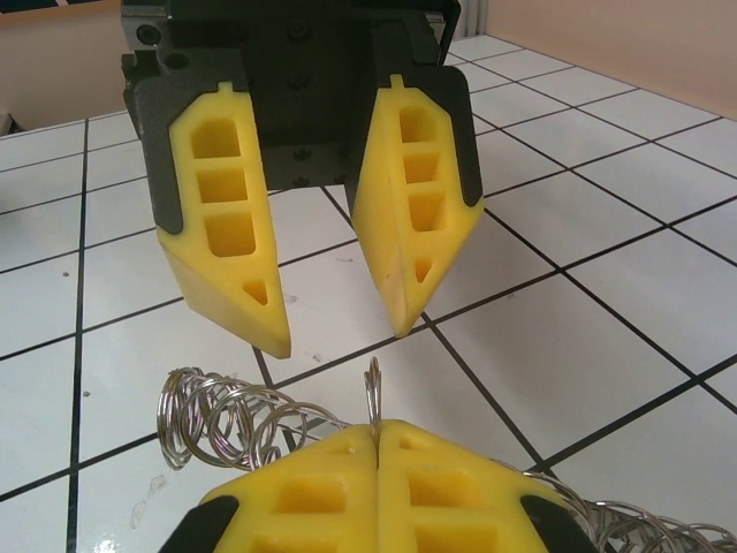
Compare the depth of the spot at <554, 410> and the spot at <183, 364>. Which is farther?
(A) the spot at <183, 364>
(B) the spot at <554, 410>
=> A
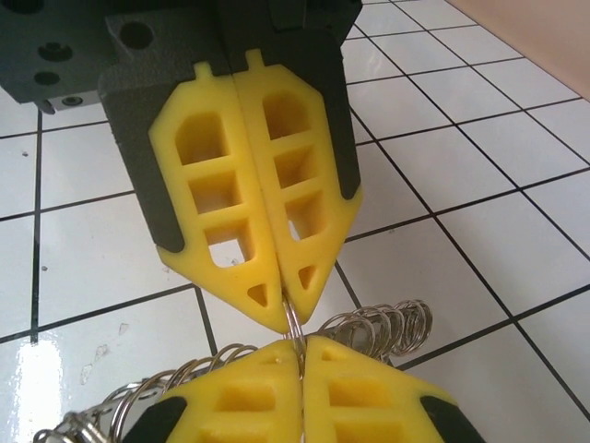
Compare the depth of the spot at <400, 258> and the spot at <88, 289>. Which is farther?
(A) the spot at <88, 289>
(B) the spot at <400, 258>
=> B
